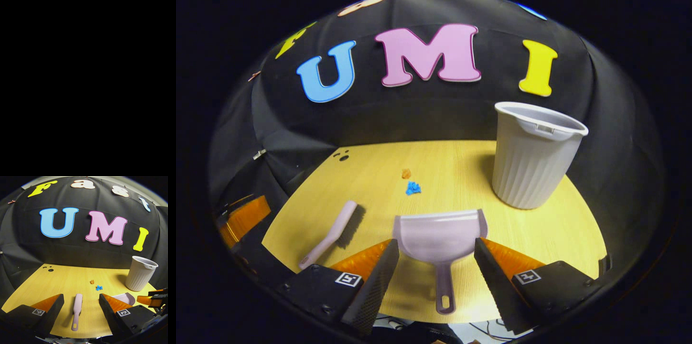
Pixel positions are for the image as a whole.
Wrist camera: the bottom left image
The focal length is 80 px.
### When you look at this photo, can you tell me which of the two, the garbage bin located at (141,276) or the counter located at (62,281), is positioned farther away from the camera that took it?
the counter

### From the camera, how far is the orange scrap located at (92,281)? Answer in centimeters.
54.5 centimeters

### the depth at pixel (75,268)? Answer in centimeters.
76.5 centimeters

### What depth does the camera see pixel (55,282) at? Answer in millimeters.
500 millimeters

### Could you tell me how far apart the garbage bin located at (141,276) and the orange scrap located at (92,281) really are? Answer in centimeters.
36.4 centimeters

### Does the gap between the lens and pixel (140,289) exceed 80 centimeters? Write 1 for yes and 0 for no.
0

